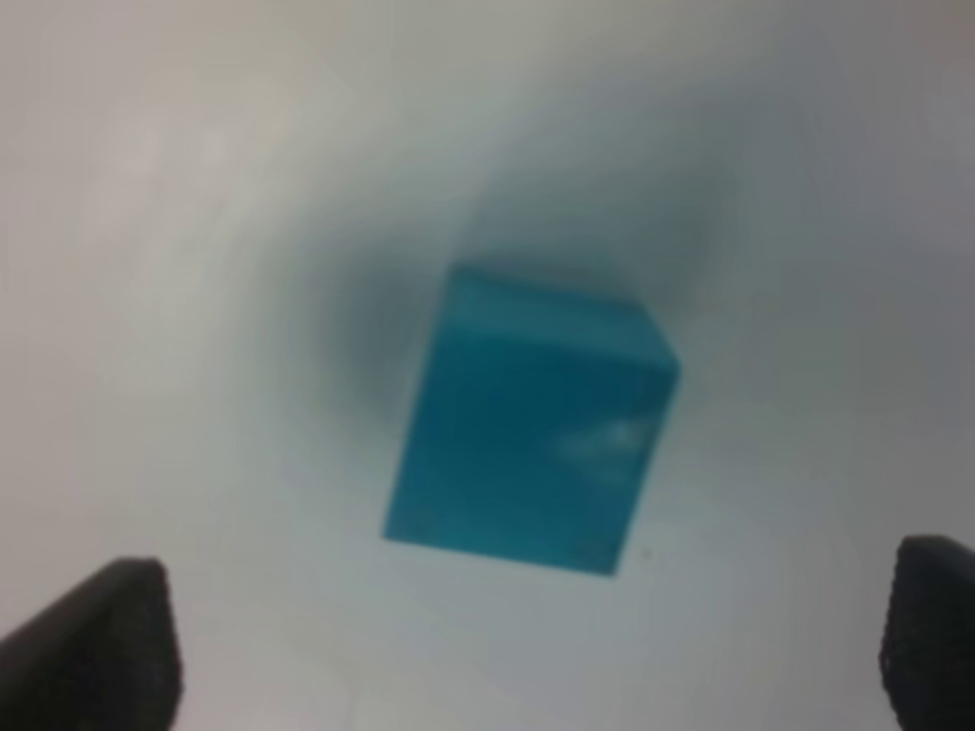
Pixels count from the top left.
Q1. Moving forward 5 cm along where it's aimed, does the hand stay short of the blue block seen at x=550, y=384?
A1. no

